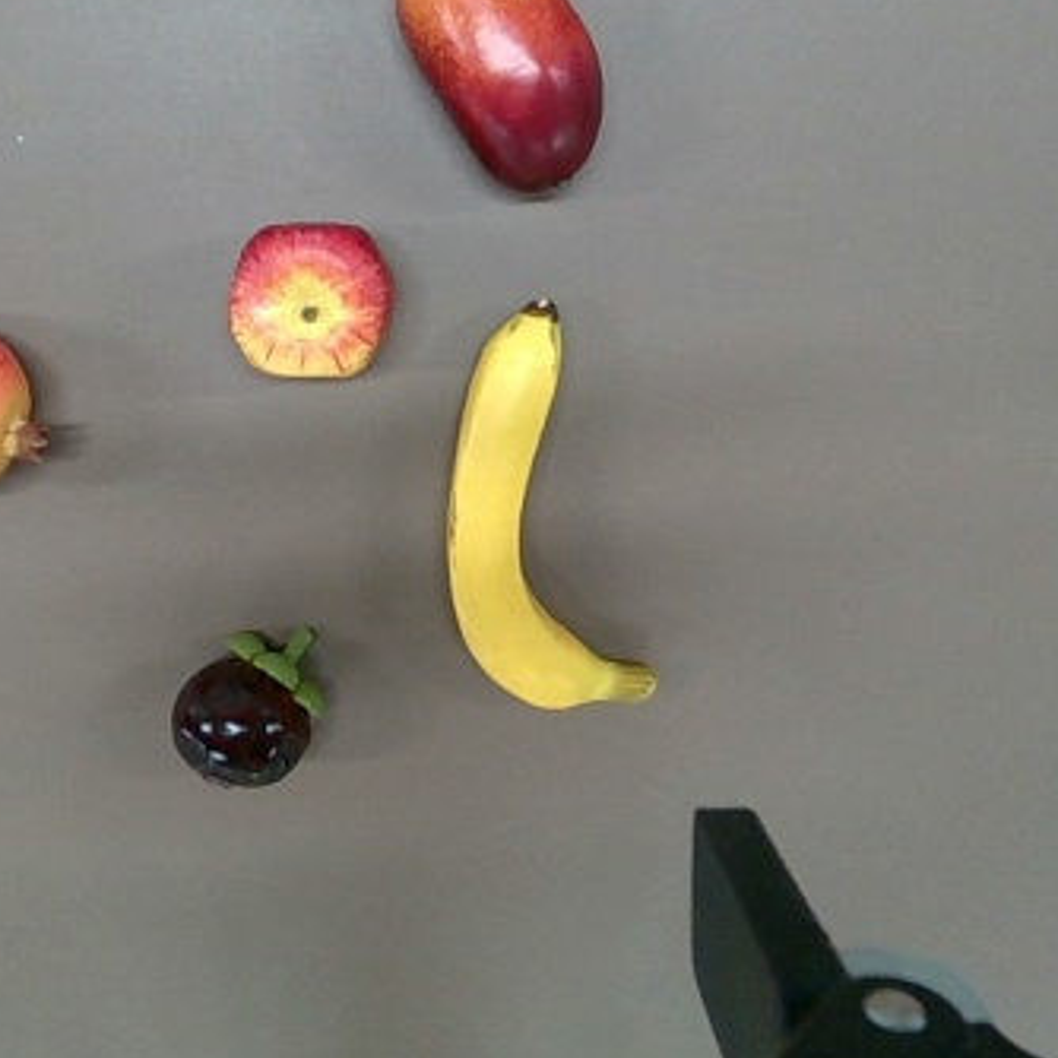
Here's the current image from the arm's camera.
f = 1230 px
How wide is the apple at x=312, y=286, so I know how far to open the claw?
[A] 11.8 cm
[B] 6.3 cm
[B] 6.3 cm
distance the apple at x=312, y=286 and the oblong red-yellow fruit at x=492, y=30
[A] 12.0 cm
[B] 8.2 cm
[A] 12.0 cm
